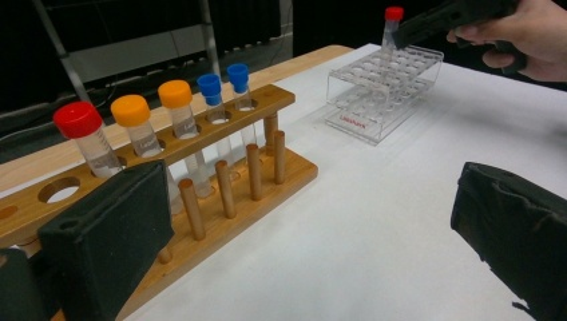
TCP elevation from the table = 13 centimetres.
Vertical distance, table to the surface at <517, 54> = 10 centimetres.
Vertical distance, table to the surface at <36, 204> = 9 centimetres.
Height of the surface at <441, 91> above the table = 0 centimetres.
